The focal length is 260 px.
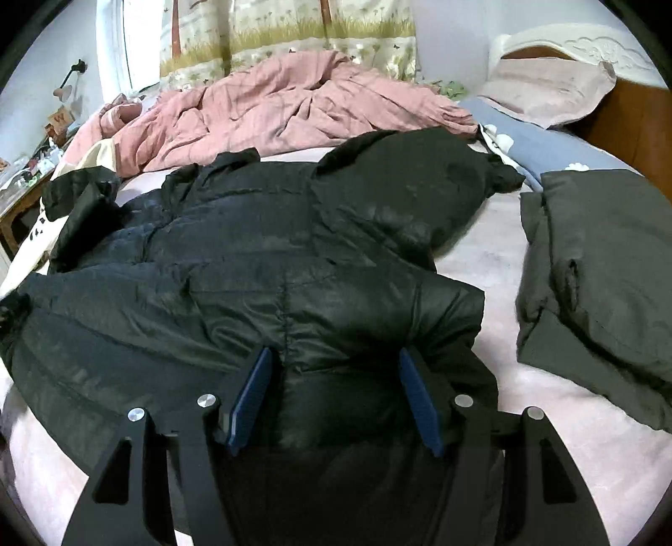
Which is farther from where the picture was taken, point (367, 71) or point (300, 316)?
point (367, 71)

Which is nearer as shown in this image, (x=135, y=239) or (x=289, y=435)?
(x=289, y=435)

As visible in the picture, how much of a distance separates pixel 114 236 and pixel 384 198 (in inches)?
13.42

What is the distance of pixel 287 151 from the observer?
1.358 ft

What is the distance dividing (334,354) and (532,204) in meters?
0.300

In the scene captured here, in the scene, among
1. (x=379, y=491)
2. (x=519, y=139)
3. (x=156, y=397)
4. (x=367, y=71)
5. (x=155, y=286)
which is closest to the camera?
(x=379, y=491)

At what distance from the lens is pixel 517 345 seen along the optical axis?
0.453 ft

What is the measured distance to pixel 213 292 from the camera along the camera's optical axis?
5.39 inches

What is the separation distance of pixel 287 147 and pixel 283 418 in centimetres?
43.3

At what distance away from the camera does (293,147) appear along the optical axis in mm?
408

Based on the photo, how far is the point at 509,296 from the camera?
168 millimetres

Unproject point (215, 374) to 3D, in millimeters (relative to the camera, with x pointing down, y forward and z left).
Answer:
(50, 123, 65)

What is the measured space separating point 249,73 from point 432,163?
2.098 ft

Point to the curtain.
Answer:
[293, 38]

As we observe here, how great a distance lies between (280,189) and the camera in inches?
9.92

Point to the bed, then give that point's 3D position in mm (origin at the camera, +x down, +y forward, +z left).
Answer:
(482,261), at (-19, 197, -129)

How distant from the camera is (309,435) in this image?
3.78 inches

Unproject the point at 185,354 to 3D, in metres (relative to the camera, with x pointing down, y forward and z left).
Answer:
(0.042, 0.128, 0.086)

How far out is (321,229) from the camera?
7.16 inches
